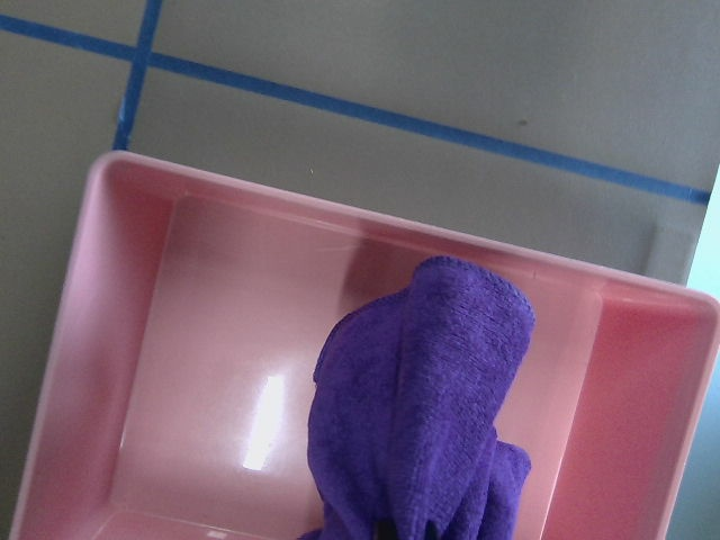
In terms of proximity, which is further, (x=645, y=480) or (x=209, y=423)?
(x=209, y=423)

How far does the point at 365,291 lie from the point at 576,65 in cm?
21.6

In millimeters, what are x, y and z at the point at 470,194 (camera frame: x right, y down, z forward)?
(76, -52, 363)

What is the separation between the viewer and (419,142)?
0.36 m

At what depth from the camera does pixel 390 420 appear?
191 millimetres

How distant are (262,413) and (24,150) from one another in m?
0.24

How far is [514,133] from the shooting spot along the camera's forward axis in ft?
1.19

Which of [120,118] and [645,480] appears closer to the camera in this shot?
[645,480]

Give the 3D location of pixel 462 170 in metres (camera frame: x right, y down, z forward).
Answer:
(0.071, -0.068, 0.362)

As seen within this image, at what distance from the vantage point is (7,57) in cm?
34.3

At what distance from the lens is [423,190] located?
14.20 inches

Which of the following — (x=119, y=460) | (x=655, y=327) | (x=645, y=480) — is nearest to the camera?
(x=645, y=480)

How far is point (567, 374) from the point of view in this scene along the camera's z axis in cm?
37.0

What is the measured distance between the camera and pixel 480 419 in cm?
18.3

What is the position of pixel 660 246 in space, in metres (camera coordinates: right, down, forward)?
(0.214, -0.015, 0.371)

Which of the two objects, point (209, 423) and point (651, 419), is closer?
point (651, 419)

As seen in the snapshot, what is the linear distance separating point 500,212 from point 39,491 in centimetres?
32.0

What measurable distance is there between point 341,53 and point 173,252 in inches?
6.94

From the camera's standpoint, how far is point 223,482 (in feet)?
1.19

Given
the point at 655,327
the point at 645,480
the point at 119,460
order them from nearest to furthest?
the point at 645,480 < the point at 655,327 < the point at 119,460

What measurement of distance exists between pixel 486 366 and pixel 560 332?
0.20 m

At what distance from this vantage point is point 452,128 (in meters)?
0.36

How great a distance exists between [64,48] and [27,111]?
49 mm
